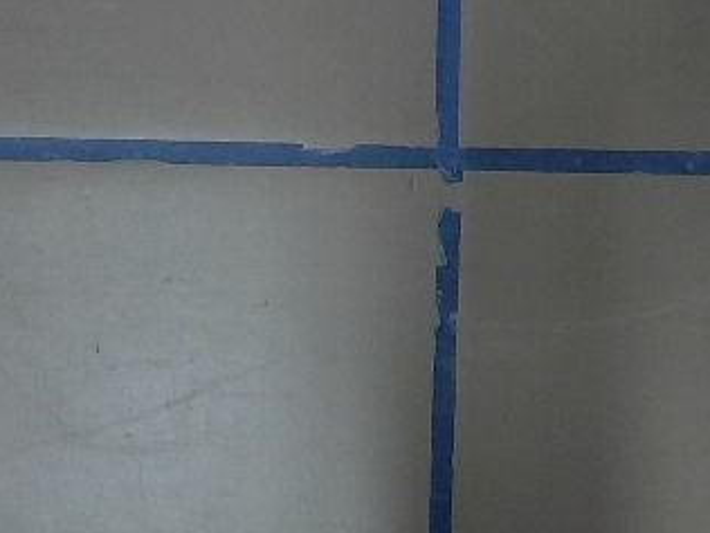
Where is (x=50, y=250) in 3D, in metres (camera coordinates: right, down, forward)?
(-0.132, -0.007, 0.454)

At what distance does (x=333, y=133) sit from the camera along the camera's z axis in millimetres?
449

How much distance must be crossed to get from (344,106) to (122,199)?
104 millimetres

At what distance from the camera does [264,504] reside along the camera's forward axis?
1.524 feet

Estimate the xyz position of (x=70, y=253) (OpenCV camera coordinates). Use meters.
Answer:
(-0.124, -0.006, 0.454)

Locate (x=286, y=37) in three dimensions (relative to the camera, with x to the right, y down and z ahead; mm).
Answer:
(-29, -98, 446)

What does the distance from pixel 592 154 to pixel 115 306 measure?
21.8 cm

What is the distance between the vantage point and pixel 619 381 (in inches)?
18.08

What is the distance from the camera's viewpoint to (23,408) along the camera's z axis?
46.1 centimetres

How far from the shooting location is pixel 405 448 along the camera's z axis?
46.2 cm

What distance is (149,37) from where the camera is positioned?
0.446 m

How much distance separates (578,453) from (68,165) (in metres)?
0.256

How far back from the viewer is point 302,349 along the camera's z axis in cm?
45.8

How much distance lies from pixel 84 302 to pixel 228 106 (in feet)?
0.348

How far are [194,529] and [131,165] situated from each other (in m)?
0.163

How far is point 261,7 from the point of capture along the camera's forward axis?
44.4 cm

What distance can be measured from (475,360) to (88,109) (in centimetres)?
20.0

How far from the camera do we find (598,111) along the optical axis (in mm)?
448
